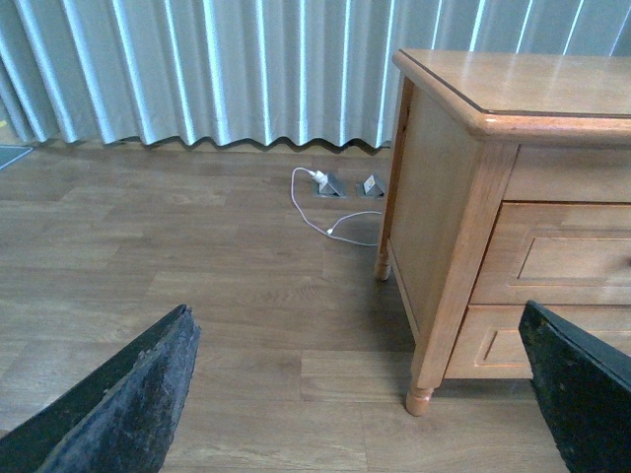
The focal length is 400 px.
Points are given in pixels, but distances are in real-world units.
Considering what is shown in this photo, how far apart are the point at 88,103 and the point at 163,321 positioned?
6.104ft

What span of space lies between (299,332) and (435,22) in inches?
49.35

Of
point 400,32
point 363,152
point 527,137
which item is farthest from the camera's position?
point 363,152

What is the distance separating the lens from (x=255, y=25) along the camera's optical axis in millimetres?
1432

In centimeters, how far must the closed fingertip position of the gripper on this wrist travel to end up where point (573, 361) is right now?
4.9

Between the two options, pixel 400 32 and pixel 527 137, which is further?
pixel 400 32

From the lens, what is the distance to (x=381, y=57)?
149.1 cm

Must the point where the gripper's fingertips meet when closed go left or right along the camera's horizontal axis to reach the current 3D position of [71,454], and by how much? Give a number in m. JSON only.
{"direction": "left", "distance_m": 0.046}

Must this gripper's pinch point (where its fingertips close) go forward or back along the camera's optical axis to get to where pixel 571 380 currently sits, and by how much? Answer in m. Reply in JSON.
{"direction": "back", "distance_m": 0.021}

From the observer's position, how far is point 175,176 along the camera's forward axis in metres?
1.463

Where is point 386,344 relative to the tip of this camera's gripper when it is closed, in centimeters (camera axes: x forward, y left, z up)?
(70.6, -13.8, -18.9)

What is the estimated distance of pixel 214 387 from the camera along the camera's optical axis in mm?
713

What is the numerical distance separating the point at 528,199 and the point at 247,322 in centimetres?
61.5

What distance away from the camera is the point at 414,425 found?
0.654 metres

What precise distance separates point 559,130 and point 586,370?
359 millimetres

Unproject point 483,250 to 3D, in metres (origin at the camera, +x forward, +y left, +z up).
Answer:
(0.455, -0.195, -0.010)

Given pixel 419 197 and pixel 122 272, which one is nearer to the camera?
pixel 419 197

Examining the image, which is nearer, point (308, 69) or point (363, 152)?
point (308, 69)

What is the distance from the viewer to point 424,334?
1.863 ft

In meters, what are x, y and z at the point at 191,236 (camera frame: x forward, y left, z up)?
(1.126, 0.354, 0.015)

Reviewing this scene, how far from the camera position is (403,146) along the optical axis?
29.08 inches

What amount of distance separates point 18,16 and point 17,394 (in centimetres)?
140.7

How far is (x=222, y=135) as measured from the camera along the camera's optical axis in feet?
5.448

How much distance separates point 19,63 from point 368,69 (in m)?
1.344

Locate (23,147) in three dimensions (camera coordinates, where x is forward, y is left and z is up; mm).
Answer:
(1671, 1253, 408)

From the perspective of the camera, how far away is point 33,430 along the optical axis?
61 mm

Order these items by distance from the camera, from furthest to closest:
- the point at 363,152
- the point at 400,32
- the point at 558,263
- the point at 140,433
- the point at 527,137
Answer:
the point at 363,152 → the point at 400,32 → the point at 558,263 → the point at 527,137 → the point at 140,433
